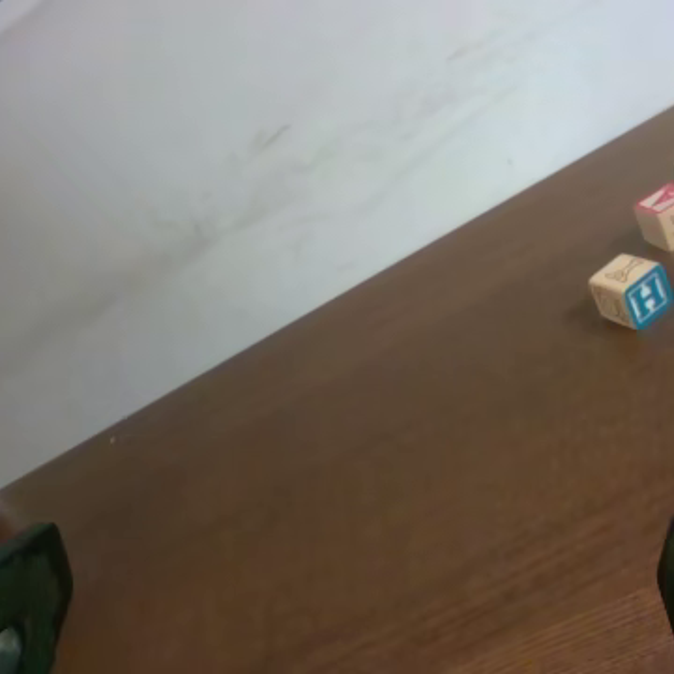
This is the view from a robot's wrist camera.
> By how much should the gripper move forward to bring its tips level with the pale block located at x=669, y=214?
31.1 cm.
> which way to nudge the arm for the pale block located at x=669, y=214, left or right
Right.
